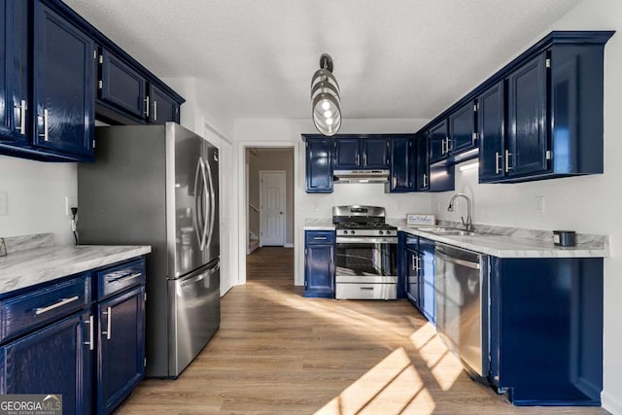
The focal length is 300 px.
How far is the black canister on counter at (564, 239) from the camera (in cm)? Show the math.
Endpoints: (552, 238), (576, 238)
True size ≈ 15.3 cm
Size in the image = 576 − 552 = 24 px
Distance from the camera = focal length × true size ÷ size in the image = 300 × 15.3 ÷ 24 = 191.2 cm
